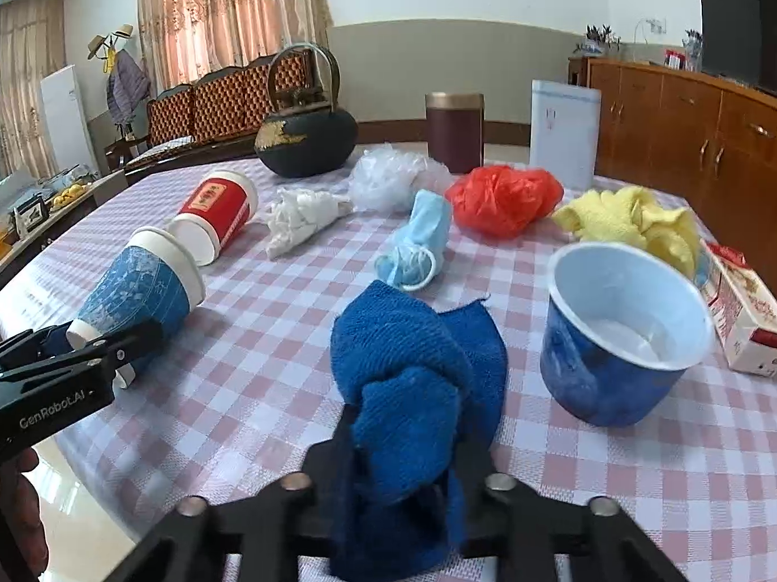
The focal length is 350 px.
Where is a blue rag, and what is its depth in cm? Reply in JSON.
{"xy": [424, 375], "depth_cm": 10.0}
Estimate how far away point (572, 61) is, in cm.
161.6
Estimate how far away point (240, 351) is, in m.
0.185
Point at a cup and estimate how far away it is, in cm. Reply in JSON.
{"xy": [628, 324], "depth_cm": 16.3}
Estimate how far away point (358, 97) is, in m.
2.149
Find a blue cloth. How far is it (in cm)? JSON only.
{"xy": [414, 261], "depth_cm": 19.9}
